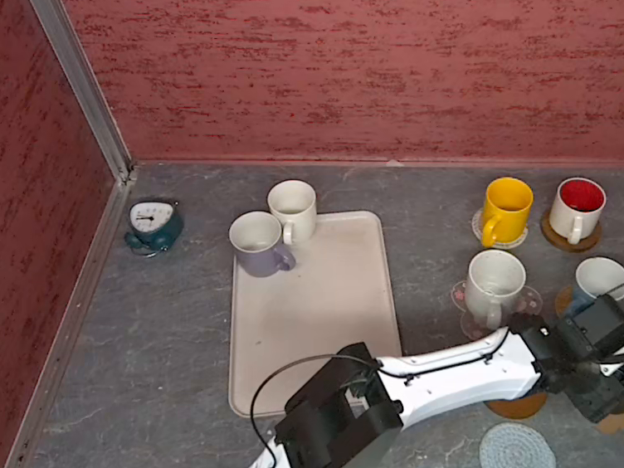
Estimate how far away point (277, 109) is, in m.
1.164
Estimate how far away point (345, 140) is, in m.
1.225
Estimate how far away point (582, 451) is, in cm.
87.5
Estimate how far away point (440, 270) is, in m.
1.079
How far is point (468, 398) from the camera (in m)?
0.610
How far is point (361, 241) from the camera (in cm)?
111.1
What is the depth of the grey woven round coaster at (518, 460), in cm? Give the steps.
Endpoints: (480, 460), (555, 460)
Actual size ≈ 10.9 cm
Size in pixels = 555 - 480 = 75 px
Focal length ≈ 600 px
Depth = focal length · actual size / size in pixels = 600 · 10.9 / 75 = 87.2 cm
